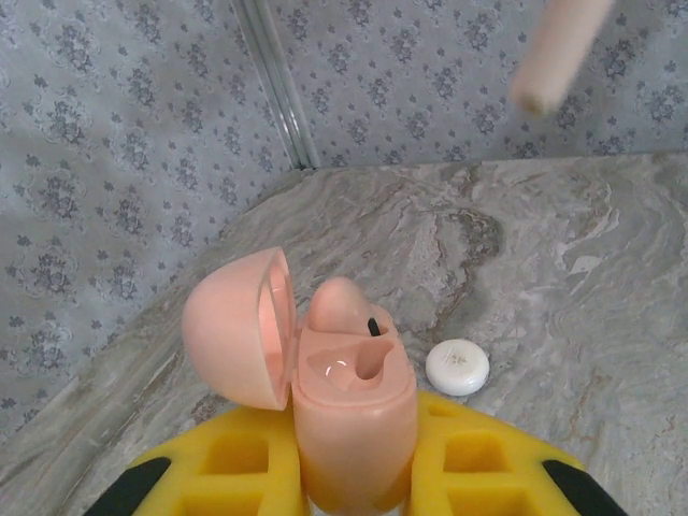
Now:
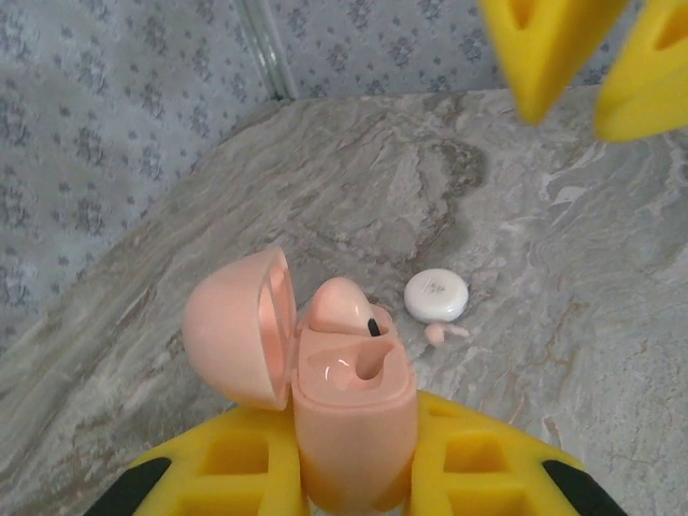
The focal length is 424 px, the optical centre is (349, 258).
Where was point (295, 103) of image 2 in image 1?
[317, 172]
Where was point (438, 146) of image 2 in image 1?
[455, 215]
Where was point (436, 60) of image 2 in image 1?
[451, 133]
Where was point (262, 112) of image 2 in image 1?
[287, 181]
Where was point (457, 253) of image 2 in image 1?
[477, 322]
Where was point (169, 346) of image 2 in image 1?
[194, 413]
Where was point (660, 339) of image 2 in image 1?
out of view
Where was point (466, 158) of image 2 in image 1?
[482, 227]
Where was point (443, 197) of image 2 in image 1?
[461, 265]
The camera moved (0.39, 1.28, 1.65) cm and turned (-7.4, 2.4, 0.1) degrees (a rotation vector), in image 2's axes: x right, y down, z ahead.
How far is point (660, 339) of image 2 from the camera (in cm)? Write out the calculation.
Match in image 1: out of view, so can't triangulate
Depth by eye ≈ 27.9 cm
